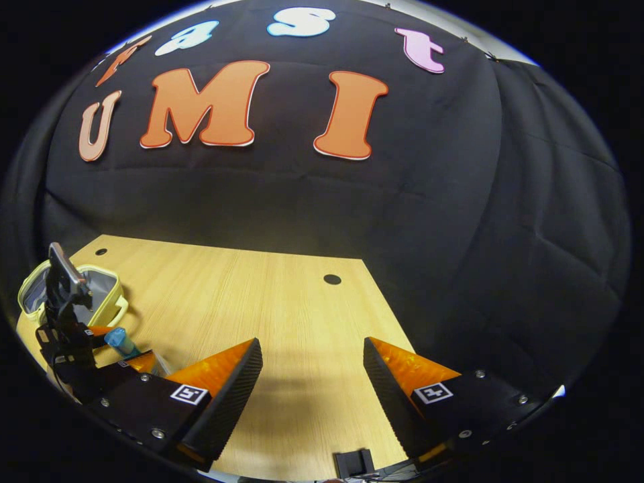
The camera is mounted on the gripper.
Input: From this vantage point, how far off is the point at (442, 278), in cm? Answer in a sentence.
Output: In camera coordinates, the point at (442, 278) has a depth of 84.0 centimeters.
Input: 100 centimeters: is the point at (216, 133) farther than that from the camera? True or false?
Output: False.
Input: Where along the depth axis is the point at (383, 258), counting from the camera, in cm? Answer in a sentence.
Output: The point at (383, 258) appears at a camera distance of 77.8 centimeters.
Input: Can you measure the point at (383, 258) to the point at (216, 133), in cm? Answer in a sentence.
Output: The distance separating the point at (383, 258) and the point at (216, 133) is roughly 71.6 centimeters.
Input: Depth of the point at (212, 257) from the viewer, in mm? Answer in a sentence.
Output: Seen from the camera, the point at (212, 257) lies at a depth of 620 millimeters.
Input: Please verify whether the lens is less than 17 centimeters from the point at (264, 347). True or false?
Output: False.
